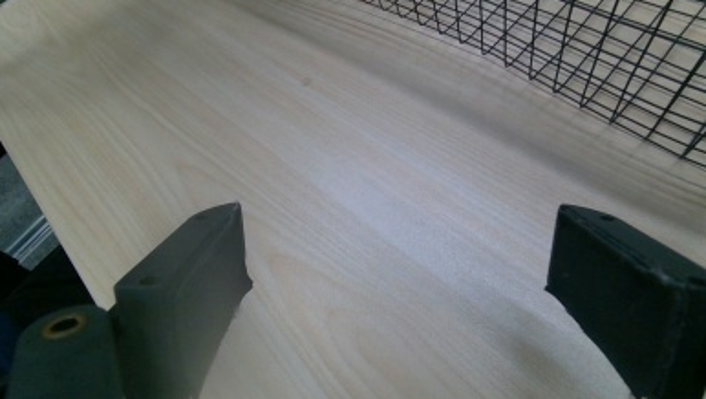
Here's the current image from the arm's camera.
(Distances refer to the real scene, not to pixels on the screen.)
Straight-line distance, the spot at pixel [520, 337] to the spot at pixel [130, 165]: 216 mm.
The picture puts the spot at pixel [130, 165] at a depth of 228 mm.
Between the spot at pixel [604, 258] and the spot at pixel [511, 32], the nearer to the camera turns out to be the spot at pixel [604, 258].
